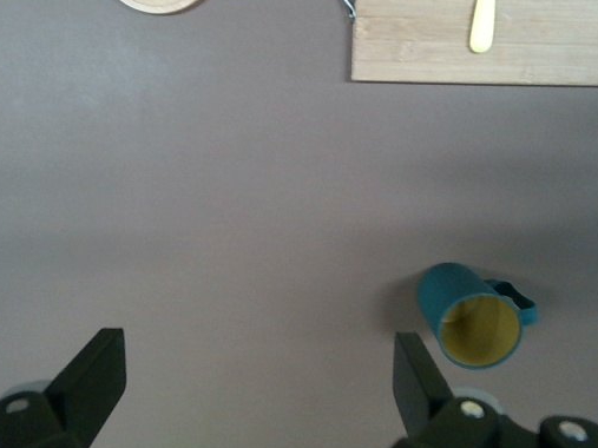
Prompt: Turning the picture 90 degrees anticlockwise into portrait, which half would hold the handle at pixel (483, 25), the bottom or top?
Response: Top

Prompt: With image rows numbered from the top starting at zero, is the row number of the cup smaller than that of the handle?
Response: No

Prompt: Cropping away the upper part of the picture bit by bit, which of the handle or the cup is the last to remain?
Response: The cup

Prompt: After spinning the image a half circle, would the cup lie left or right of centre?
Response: Left

